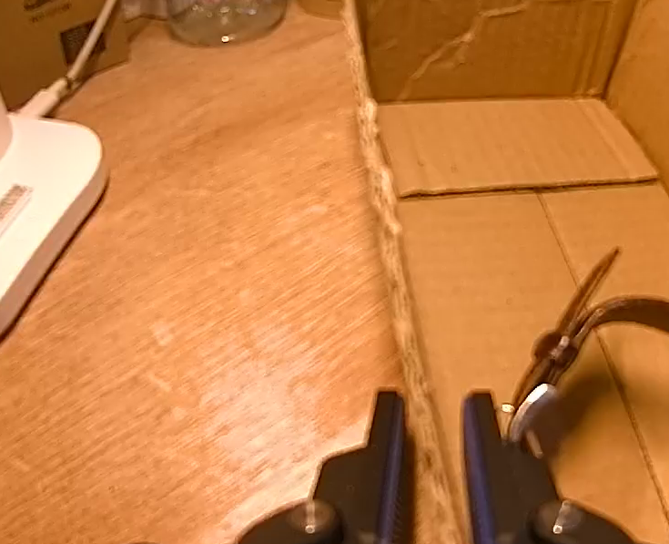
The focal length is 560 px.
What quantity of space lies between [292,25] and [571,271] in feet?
0.634

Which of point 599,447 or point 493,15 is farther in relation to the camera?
point 493,15

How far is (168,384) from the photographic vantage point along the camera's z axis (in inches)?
5.57

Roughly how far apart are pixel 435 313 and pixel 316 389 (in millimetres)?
41

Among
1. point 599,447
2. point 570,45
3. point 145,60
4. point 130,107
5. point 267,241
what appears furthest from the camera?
point 145,60

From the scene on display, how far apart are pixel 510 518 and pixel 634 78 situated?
0.188m

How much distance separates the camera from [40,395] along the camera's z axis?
0.453 feet

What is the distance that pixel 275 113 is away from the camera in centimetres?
21.7

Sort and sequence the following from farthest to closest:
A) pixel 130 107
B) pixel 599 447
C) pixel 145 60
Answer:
pixel 145 60 > pixel 130 107 > pixel 599 447

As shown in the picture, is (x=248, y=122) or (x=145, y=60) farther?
(x=145, y=60)

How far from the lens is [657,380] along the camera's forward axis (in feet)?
0.443

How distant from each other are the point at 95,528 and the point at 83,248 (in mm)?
91

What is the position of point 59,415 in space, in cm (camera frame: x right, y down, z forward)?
(-7.6, 3.8, 13.4)

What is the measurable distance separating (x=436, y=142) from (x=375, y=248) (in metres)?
0.055

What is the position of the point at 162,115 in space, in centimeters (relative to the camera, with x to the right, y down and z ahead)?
(-7.3, -6.4, 21.9)

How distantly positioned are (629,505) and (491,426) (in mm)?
51

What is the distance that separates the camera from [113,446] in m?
0.130

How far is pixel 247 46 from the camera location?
0.838ft

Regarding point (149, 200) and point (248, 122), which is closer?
point (149, 200)

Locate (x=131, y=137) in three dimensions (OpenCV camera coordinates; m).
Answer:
(-0.083, -0.053, 0.209)

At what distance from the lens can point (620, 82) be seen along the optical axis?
20.1cm

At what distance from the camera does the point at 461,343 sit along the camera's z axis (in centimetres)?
14.8

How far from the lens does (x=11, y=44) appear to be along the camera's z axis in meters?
0.204
